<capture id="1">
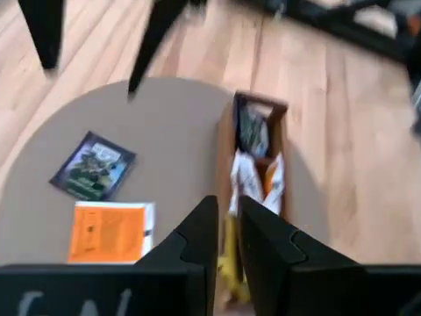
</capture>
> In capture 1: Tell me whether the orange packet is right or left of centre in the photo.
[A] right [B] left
[B] left
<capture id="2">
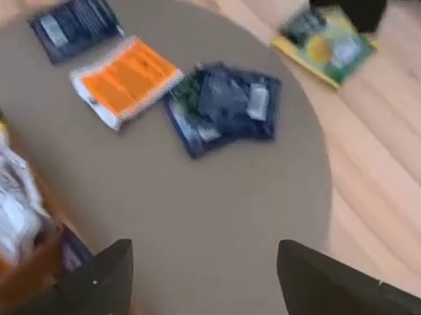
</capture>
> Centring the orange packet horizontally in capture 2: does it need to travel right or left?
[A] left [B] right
[B] right
